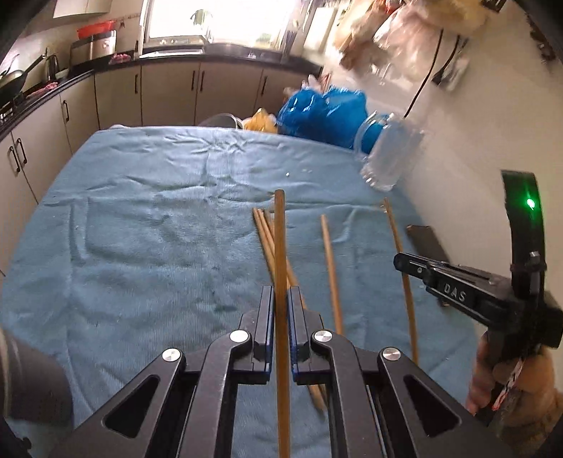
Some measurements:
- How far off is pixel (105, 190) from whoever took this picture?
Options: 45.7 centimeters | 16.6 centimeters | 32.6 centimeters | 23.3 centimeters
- 23.3 centimeters
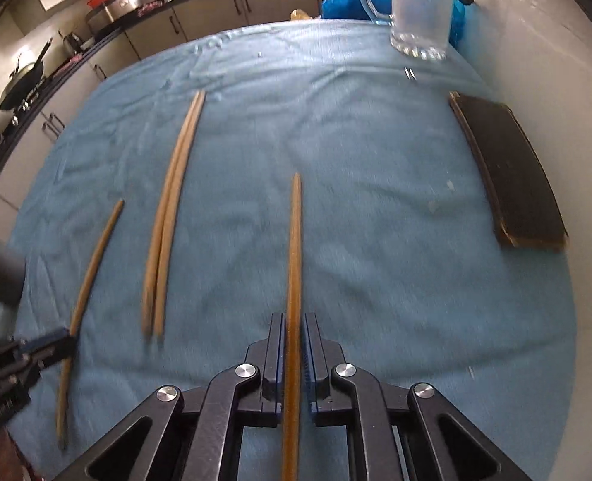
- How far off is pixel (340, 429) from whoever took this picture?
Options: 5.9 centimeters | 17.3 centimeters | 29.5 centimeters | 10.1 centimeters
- 10.1 centimeters
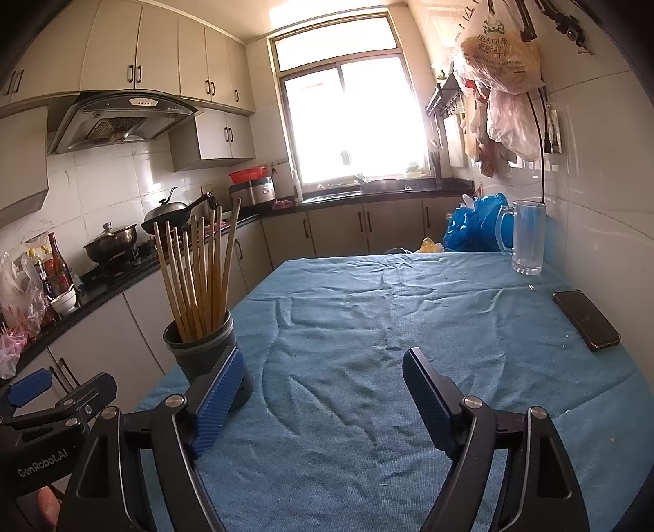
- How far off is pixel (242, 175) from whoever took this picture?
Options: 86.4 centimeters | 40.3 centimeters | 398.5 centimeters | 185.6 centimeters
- 185.6 centimeters
